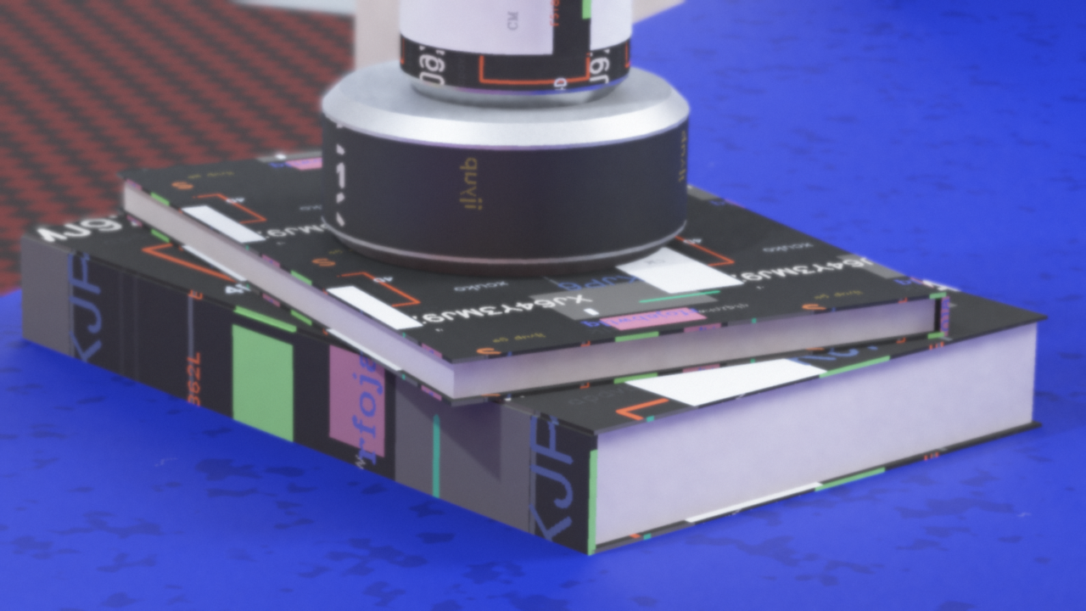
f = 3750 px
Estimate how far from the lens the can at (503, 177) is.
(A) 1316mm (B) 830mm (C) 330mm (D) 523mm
B
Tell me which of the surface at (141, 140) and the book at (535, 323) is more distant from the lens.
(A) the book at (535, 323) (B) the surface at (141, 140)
B
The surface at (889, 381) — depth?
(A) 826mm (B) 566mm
A
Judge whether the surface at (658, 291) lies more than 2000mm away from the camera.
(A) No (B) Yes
A
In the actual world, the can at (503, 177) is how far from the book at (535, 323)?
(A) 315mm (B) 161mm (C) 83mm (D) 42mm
D
